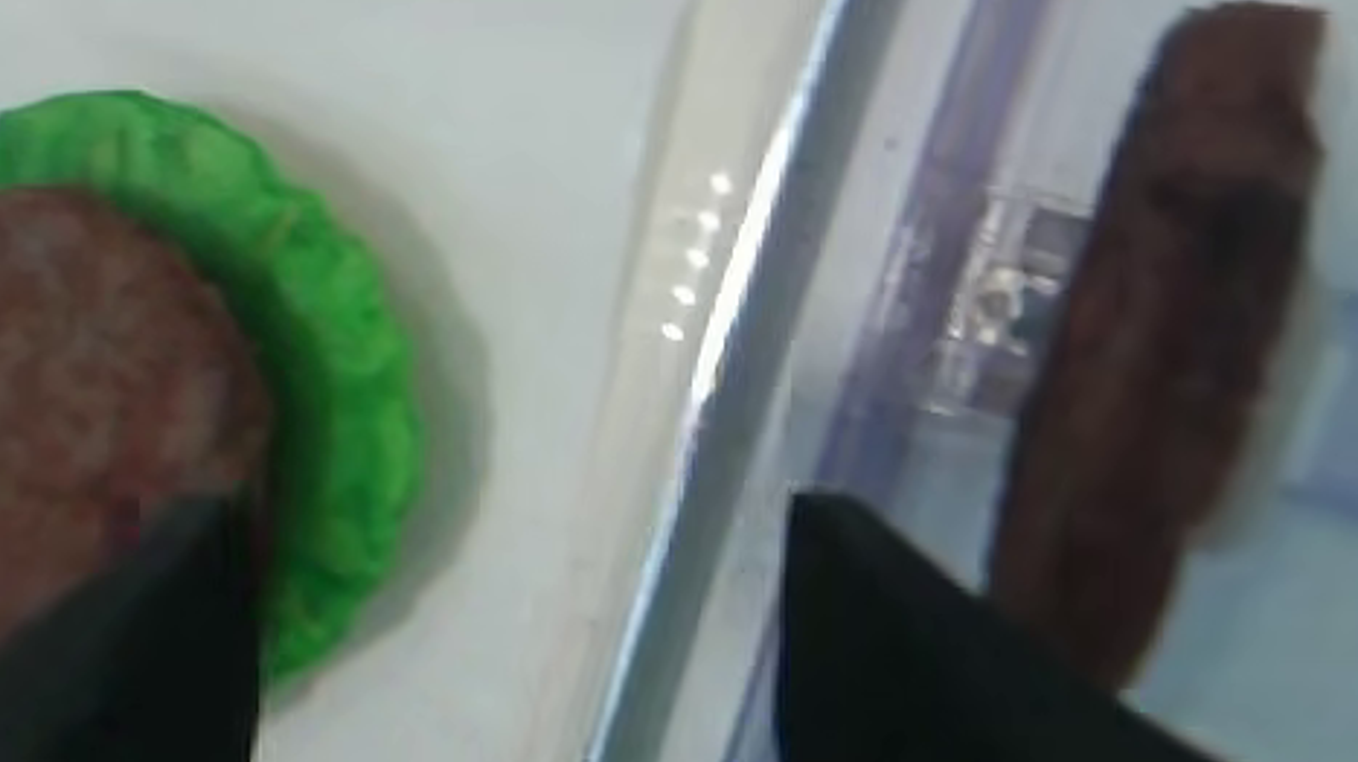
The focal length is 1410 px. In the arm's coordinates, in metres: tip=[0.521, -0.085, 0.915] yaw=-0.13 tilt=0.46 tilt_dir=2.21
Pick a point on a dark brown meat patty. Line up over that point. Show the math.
Dark brown meat patty: at (36, 376)
Going straight down, the gripper lands at: (749, 405)
Error right in the image ≈ -0.108 m
Error up in the image ≈ 0.006 m
Image right, in the arm's axes = (cos(yaw), sin(yaw)) = (cos(-0.13), sin(-0.13)) = (0.992, -0.130)
Image up, in the arm's axes = (-sin(yaw), cos(yaw)) = (0.130, 0.992)
Move = error right × image right + error up × image up = -0.108 × (0.992, -0.130) + 0.006 × (0.130, 0.992) = (-0.106, 0.020) m
Goal = tip + move = (0.521, -0.085) + (-0.106, 0.020) = (0.415, -0.065) m
Length of the move = √((-0.106)² + 0.020²) = 0.108 m
Lined up before the move (within 0.02 m)? 0.108 ≥ 0.02, so no
